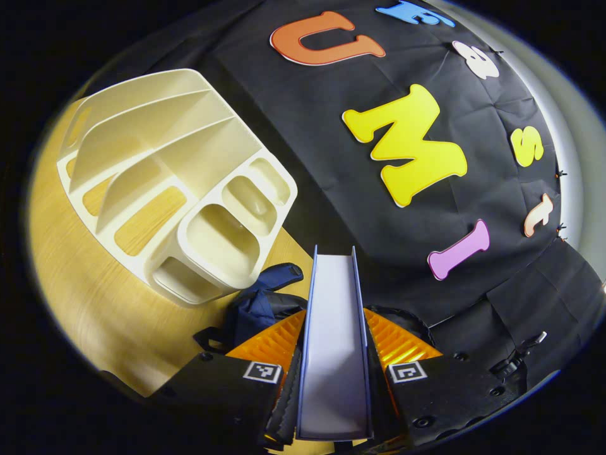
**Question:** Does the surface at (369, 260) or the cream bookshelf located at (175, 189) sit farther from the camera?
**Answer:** Looks like the surface at (369, 260).

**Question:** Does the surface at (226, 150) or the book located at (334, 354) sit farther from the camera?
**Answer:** Looks like the surface at (226, 150).

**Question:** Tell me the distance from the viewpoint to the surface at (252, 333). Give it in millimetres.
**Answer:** I'd estimate 258 mm.

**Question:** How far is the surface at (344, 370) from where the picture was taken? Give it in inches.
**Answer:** Somewhere near 3.0 in.

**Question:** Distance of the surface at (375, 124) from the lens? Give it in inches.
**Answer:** It's roughly 17.2 in from the lens.

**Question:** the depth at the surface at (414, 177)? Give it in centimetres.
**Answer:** Its depth is about 49.5 cm.

